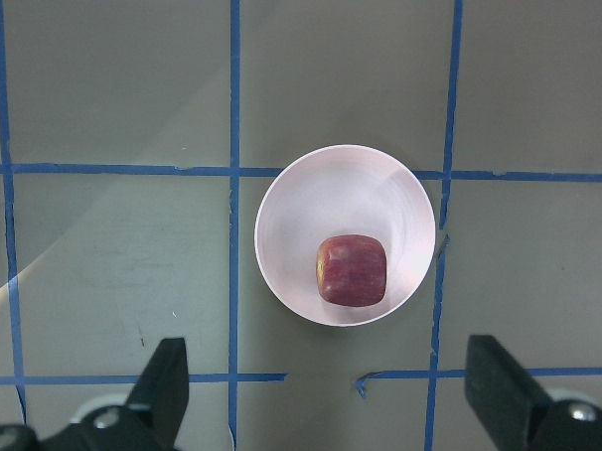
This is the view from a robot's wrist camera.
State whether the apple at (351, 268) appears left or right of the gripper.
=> For the apple at (351, 268), it's right.
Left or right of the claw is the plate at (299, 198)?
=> Should be left.
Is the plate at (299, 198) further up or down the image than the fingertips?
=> In the image, the plate at (299, 198) appears further up.
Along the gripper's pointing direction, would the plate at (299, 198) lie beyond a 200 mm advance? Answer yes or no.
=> Yes.
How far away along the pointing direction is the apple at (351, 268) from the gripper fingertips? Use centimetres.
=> Looks like 28.5 cm.
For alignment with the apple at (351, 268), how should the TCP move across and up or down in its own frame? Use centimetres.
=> It's 3.9 cm right and 5.1 cm down in the gripper's frame.
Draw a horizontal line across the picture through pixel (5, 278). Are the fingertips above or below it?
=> In the picture, the fingertips are below pixel (5, 278).
